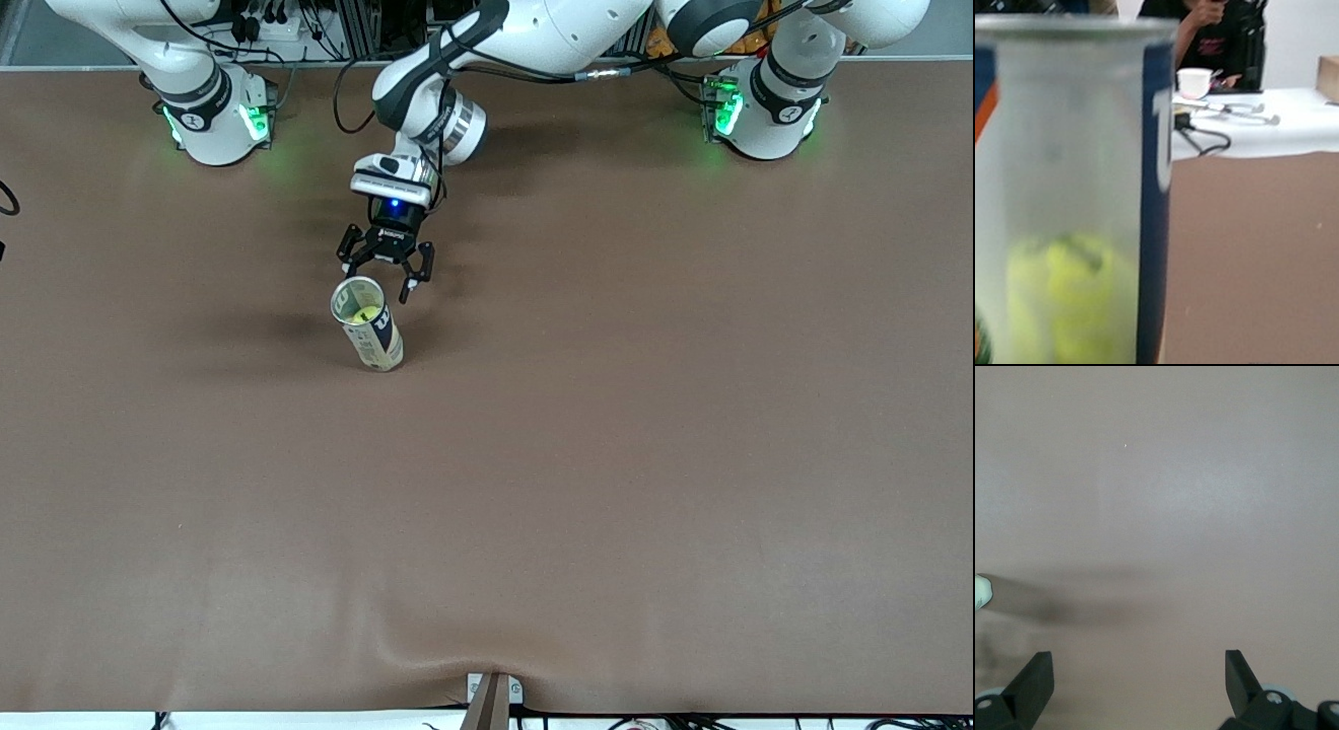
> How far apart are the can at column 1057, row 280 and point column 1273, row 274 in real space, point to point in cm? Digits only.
35.1
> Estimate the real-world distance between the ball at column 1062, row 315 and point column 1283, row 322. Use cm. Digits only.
28.1
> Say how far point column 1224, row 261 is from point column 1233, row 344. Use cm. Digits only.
12.7
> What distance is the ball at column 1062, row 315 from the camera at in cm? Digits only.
15.8
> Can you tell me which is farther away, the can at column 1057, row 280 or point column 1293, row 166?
point column 1293, row 166
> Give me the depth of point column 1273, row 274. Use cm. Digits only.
47.9
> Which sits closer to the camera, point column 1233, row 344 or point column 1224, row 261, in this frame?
point column 1233, row 344
